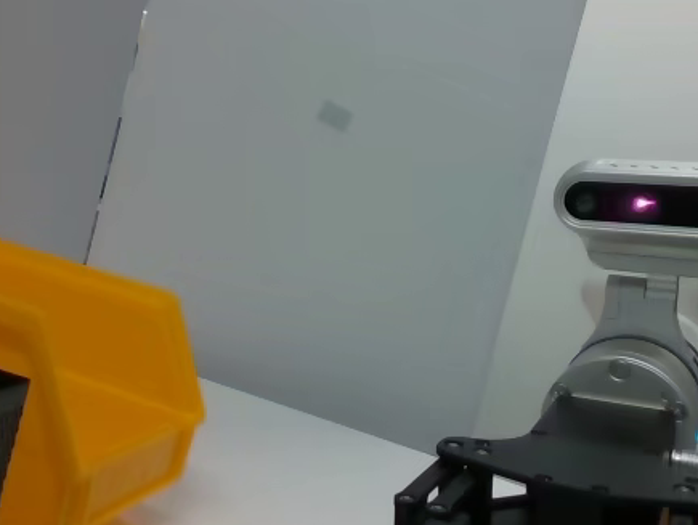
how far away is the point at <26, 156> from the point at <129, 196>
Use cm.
14.7 centimetres
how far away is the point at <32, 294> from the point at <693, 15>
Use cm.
227.3 centimetres
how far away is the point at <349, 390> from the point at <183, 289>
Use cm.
18.5 centimetres
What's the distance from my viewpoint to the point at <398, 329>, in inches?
36.5 inches
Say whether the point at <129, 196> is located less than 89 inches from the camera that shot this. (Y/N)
Y
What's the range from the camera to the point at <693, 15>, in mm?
2476 millimetres
